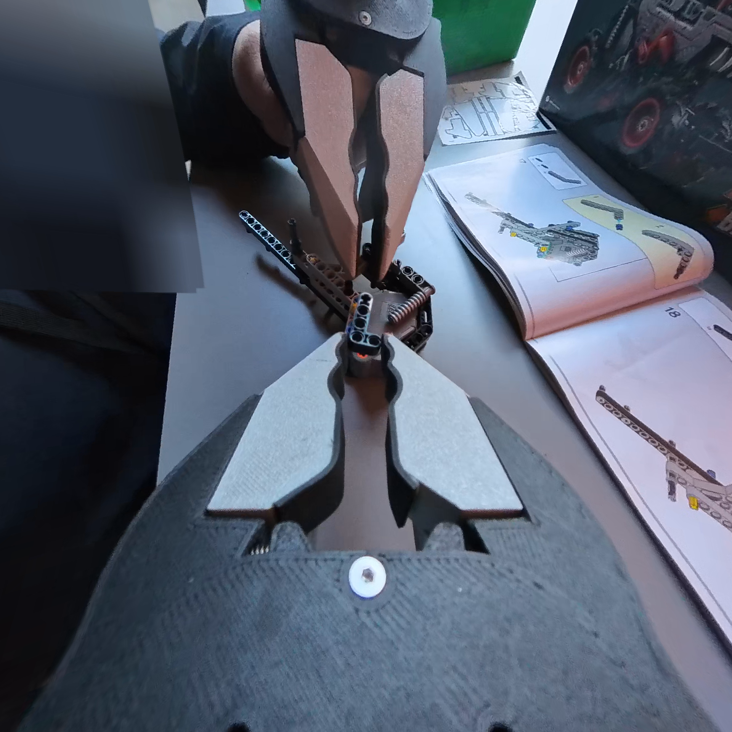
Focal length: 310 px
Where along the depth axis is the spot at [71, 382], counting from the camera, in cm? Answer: ~18.0 cm
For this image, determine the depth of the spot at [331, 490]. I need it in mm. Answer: ~72 mm
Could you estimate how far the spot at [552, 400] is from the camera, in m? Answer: ~0.180 m
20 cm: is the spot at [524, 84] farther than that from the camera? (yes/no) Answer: Yes
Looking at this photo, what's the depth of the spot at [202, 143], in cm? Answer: ~28.1 cm
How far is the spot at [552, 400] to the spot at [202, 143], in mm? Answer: ~357 mm
